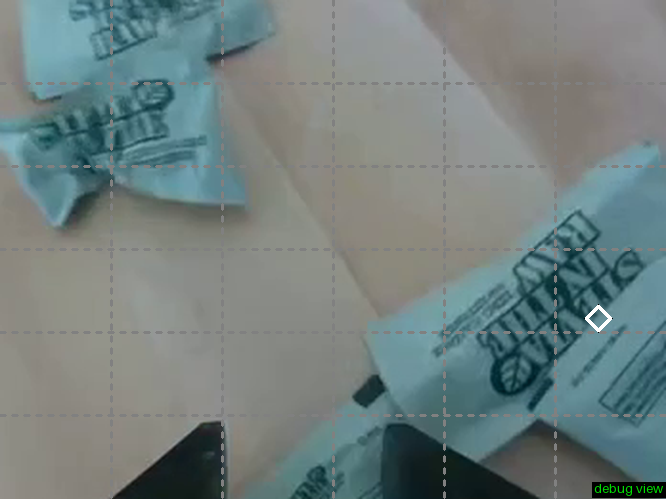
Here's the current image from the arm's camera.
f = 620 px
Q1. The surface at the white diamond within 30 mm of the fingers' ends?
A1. nope

